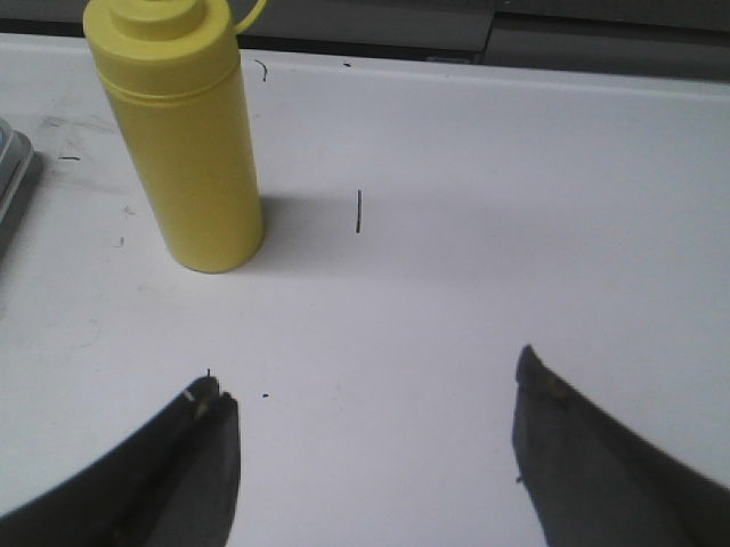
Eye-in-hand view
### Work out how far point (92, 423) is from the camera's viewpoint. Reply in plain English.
I'd say 30.3 centimetres.

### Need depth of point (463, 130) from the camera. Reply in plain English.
About 44.8 centimetres.

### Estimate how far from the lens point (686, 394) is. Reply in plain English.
I'd say 33.6 centimetres.

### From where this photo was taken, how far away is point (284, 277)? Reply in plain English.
Depth: 36.1 centimetres.

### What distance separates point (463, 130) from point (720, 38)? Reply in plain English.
roughly 23.4 centimetres

